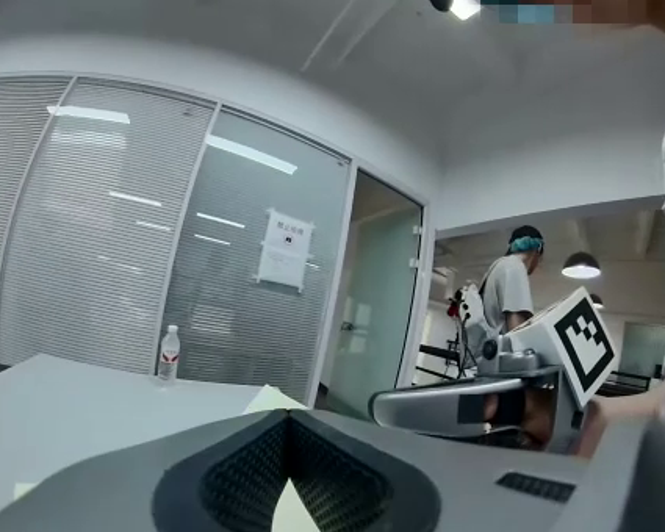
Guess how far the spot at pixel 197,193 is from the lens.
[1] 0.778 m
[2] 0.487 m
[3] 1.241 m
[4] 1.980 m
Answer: 3
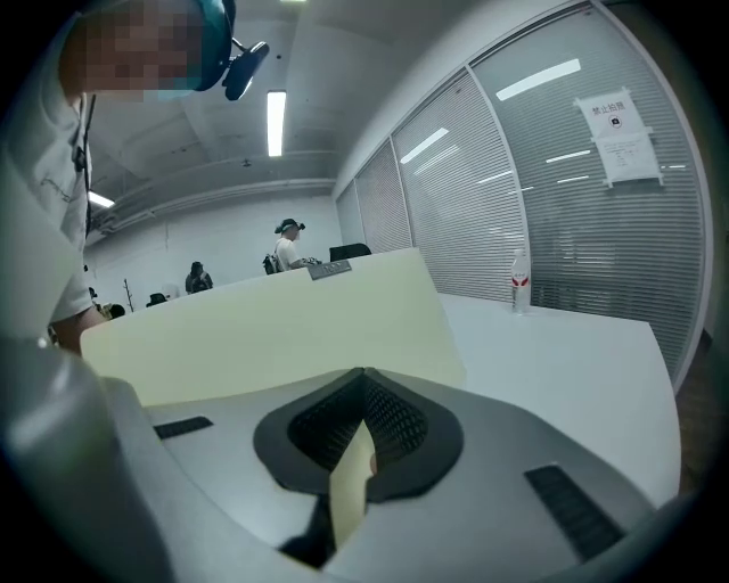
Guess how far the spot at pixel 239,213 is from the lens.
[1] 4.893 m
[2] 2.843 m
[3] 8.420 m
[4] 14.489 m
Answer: 2
